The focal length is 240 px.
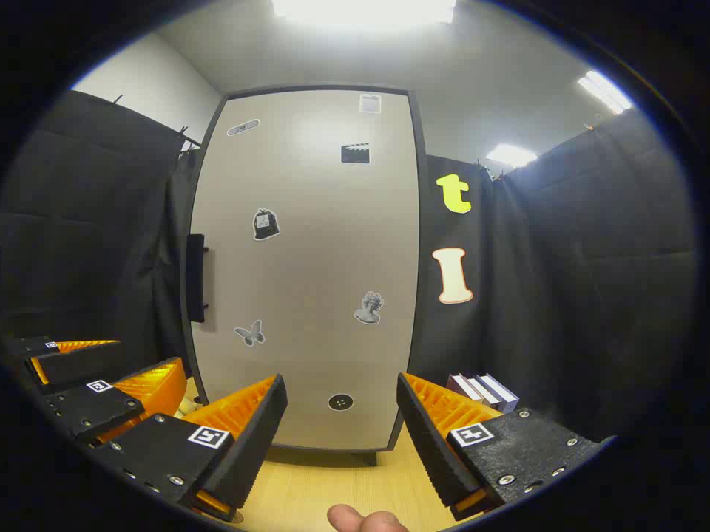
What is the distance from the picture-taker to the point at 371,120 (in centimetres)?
32.1

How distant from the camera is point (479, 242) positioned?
37.50 inches

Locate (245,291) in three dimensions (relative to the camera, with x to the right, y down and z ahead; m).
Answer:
(-0.165, 0.043, 0.327)

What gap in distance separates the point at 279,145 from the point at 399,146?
0.625ft

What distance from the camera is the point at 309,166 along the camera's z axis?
0.323 m

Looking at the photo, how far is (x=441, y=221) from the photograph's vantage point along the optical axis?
1.128 m

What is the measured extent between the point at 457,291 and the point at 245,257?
0.893 meters

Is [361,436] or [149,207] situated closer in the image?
[361,436]

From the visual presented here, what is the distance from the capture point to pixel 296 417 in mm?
341

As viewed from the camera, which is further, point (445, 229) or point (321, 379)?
point (445, 229)

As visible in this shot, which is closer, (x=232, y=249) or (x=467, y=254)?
(x=232, y=249)

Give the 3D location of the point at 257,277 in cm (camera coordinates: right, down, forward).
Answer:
(-14.4, 1.9, 32.7)

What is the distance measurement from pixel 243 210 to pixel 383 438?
0.533 meters

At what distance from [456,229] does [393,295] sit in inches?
34.73

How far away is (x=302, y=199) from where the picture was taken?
0.326 metres

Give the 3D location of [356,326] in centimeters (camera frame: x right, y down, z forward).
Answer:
(0.2, 10.0, 33.3)

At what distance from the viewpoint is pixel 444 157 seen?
1273 mm

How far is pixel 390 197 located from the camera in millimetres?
328

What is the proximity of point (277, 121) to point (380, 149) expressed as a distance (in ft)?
0.605

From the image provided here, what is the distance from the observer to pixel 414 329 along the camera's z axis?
335 millimetres

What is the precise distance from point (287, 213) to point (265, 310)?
167mm
